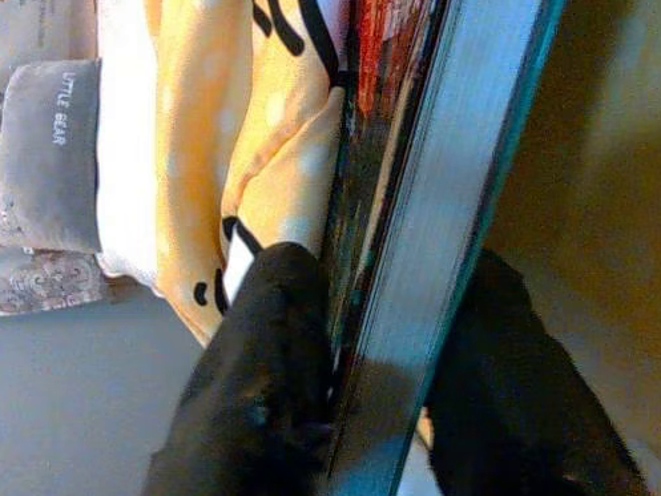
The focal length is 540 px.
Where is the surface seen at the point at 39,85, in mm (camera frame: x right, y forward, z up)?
(-558, 1014, 310)

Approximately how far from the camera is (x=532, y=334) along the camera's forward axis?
68 millimetres

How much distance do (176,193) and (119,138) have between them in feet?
2.089

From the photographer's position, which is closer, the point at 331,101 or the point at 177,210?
the point at 331,101

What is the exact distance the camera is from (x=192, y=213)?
213mm

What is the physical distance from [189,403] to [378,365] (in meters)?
0.025

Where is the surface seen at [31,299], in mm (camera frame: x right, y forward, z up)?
(-628, 1133, -109)

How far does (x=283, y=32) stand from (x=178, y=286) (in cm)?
12.5

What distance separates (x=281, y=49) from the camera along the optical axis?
149mm

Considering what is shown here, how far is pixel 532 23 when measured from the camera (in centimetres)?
6.1

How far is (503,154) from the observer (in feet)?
0.212

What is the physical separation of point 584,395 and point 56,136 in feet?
3.633

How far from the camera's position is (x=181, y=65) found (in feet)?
0.606

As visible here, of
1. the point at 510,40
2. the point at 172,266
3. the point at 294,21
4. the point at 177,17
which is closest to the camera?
the point at 510,40

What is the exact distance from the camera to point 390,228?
0.067m

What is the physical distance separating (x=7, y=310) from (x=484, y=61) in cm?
128.8

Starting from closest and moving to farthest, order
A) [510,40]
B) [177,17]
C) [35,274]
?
[510,40] → [177,17] → [35,274]

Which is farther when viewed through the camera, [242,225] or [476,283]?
[242,225]

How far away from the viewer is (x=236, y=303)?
0.079 m

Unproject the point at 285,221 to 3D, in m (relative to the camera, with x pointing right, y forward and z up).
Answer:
(-0.013, 0.159, 0.008)

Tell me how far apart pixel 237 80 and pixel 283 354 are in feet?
0.464

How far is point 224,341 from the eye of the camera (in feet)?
0.235
